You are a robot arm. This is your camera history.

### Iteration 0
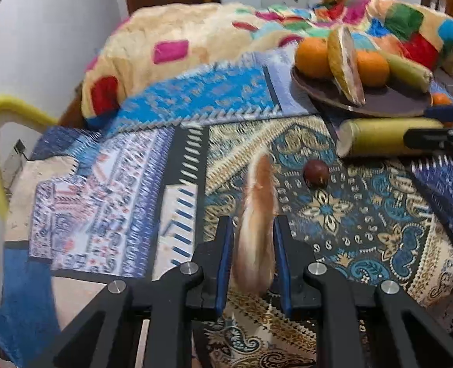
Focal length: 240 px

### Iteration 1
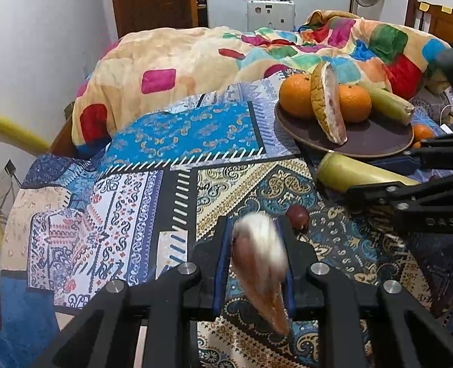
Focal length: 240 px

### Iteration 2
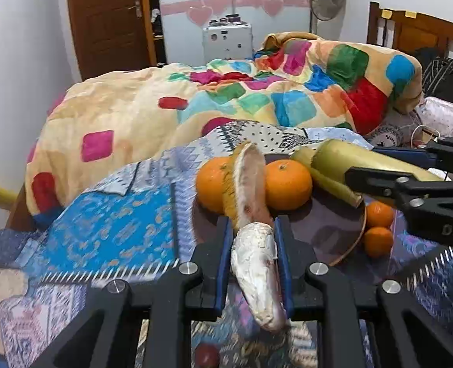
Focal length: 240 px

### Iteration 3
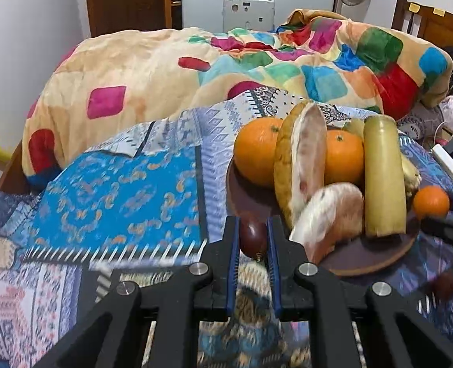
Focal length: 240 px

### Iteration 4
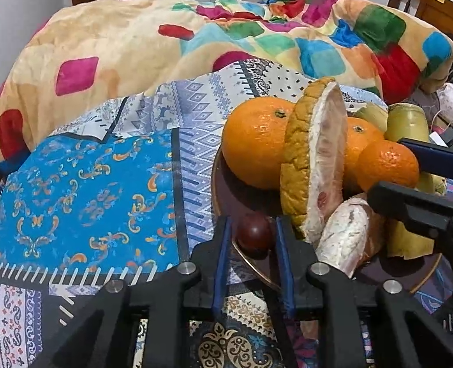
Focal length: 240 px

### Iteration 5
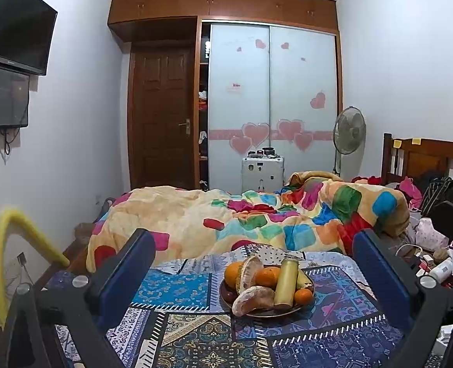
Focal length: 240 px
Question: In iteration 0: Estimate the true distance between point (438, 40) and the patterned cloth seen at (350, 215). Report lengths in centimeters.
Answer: Approximately 71 centimetres.

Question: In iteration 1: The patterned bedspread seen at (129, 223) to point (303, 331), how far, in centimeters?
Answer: About 17 centimetres apart.

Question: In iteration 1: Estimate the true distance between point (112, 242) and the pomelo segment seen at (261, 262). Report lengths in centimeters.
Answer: It's about 16 centimetres.

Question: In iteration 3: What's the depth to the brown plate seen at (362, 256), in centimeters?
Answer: About 16 centimetres from the camera.

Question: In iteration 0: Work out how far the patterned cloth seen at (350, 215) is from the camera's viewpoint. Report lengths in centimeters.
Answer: Roughly 15 centimetres.

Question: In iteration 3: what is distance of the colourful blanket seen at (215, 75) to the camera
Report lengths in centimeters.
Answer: The colourful blanket seen at (215, 75) sits about 44 centimetres away.

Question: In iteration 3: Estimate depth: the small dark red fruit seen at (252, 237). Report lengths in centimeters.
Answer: It's roughly 11 centimetres from the lens.

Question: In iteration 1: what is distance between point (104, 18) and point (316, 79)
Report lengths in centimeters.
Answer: Around 276 centimetres, point to point.

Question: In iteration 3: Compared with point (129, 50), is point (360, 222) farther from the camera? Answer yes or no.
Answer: no

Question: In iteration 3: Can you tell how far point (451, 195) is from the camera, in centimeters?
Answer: It's roughly 13 centimetres from the lens.

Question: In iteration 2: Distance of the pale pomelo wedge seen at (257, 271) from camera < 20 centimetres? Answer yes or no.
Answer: yes

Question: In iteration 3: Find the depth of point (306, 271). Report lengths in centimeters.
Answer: Looks like 7 centimetres.

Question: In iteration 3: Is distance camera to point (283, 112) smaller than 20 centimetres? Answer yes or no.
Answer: no

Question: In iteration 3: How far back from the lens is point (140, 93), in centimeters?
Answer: Roughly 44 centimetres.

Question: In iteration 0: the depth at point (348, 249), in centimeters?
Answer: 13 centimetres.

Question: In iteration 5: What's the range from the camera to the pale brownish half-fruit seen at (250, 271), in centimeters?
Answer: 45 centimetres from the camera.

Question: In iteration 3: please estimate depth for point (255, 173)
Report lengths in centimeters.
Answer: Looks like 20 centimetres.

